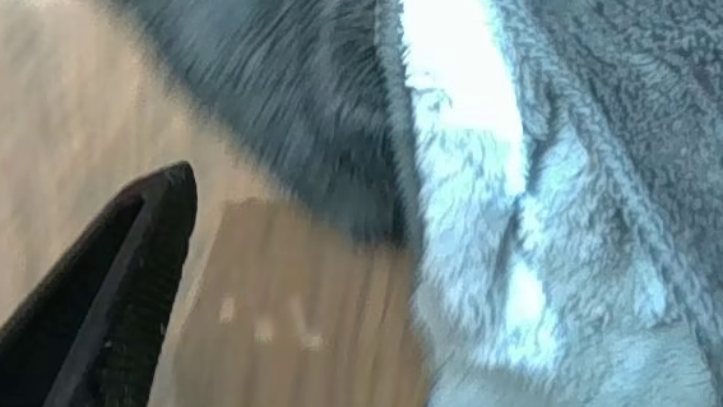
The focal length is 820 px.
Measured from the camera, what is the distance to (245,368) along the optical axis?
0.242 metres

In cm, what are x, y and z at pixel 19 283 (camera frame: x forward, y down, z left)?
(23.6, 2.3, 9.7)

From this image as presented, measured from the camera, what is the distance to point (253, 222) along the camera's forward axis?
233mm

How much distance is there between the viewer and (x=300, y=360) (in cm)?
24.1

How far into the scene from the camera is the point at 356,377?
24.2cm

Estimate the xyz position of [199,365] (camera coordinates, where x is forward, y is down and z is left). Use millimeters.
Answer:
(241, 47, 48)

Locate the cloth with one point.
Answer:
(619, 146)

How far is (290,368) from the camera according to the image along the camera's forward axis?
0.792ft

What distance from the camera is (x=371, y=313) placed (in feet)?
0.780

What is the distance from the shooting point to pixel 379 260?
9.24 inches

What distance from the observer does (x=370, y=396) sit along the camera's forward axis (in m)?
0.243
